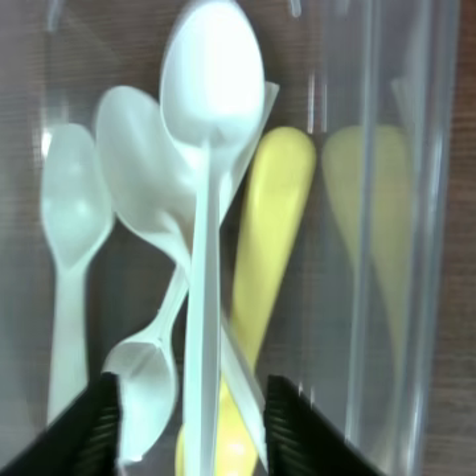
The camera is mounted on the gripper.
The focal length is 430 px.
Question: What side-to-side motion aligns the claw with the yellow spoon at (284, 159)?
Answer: Roughly 3.2 centimetres right.

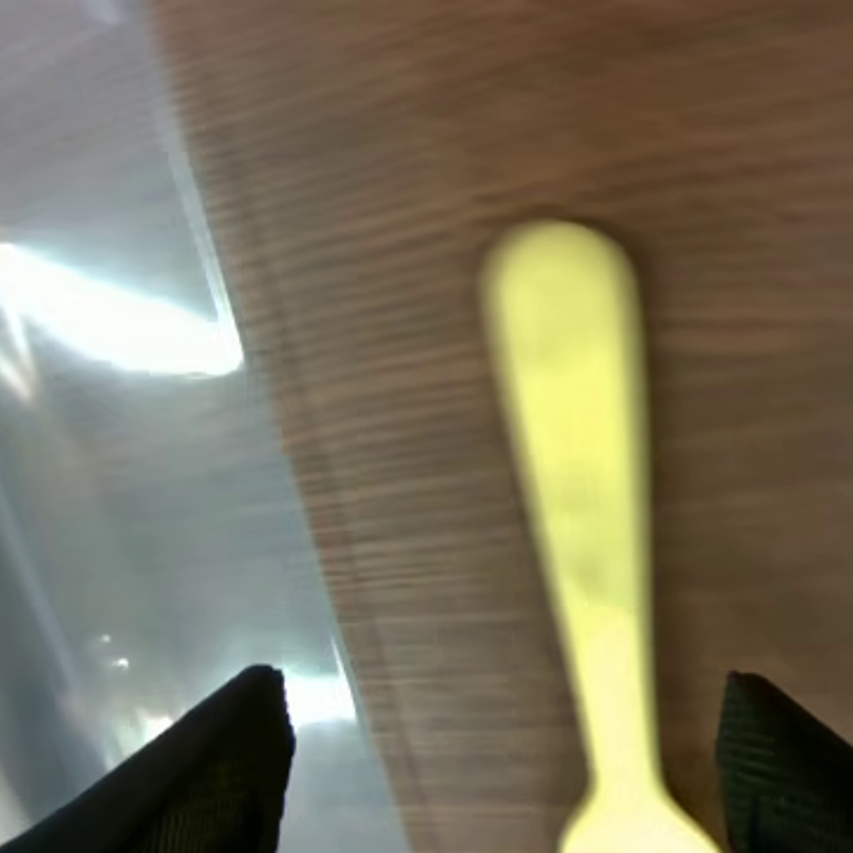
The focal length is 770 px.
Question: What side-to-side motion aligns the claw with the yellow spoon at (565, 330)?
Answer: Roughly 1.0 centimetres right.

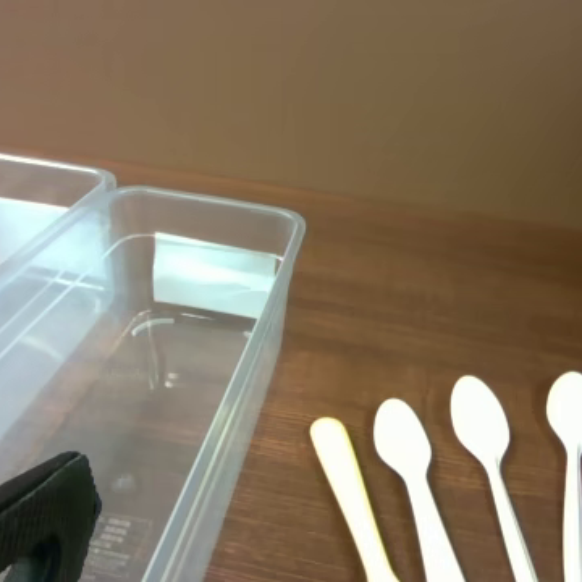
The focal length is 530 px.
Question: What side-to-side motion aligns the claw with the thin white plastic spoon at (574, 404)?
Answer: Roughly 15.4 centimetres right.

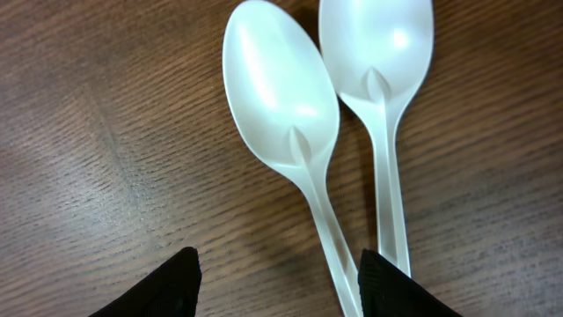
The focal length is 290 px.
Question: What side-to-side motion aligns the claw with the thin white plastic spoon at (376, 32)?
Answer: Roughly 3.5 centimetres right.

